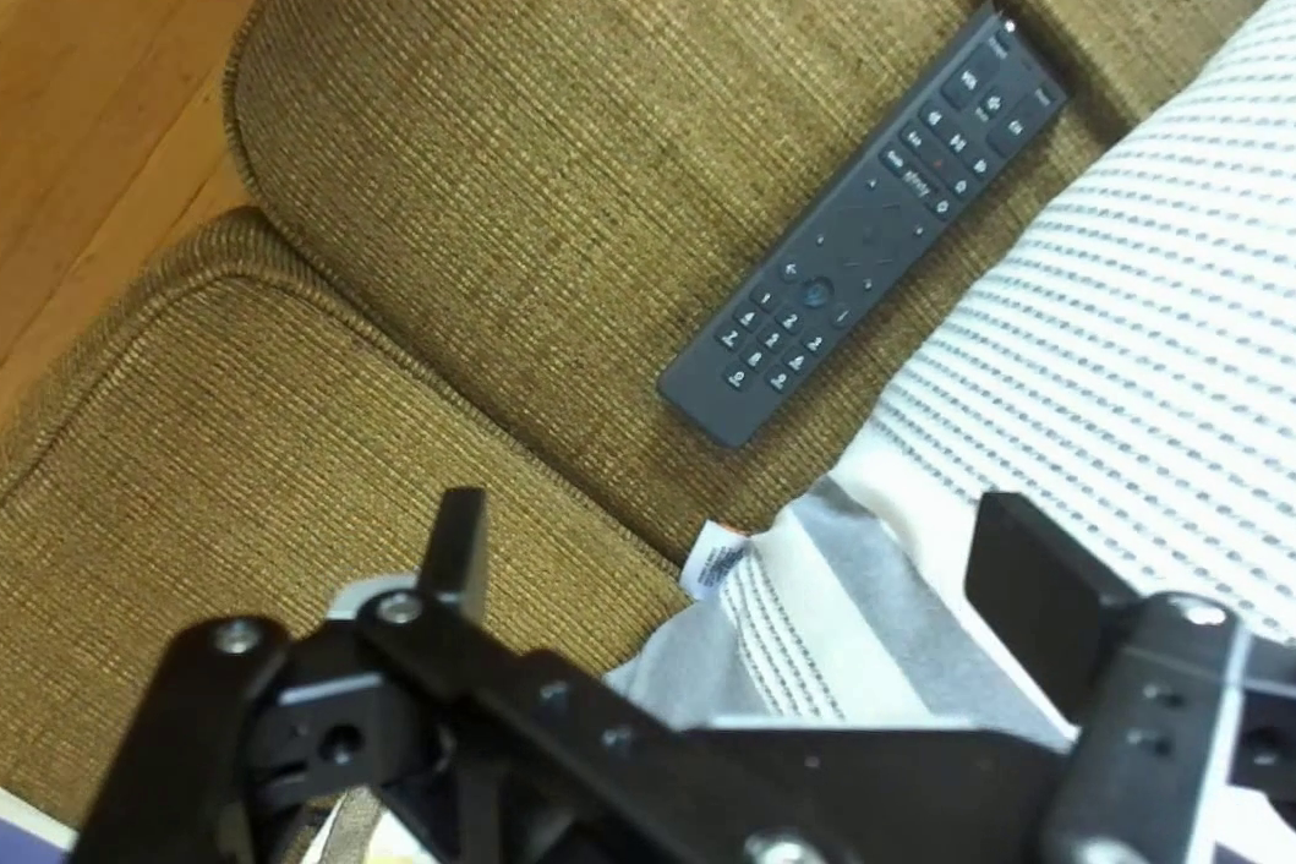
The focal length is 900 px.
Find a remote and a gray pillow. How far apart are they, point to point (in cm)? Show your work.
Remote: at (868, 222), depth ≈ 32.4 cm
Gray pillow: at (1174, 313), depth ≈ 25.1 cm
Difference in the image plane ≈ 7.3 cm
Depth difference = 32.4 - 25.1 = 7.3 cm
Total distance = √(difference in the image plane² + depth difference²) = √(7.3² + 7.3²) = 10.3 cm
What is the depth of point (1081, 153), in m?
0.331
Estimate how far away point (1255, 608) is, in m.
0.201
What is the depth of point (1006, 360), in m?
0.295
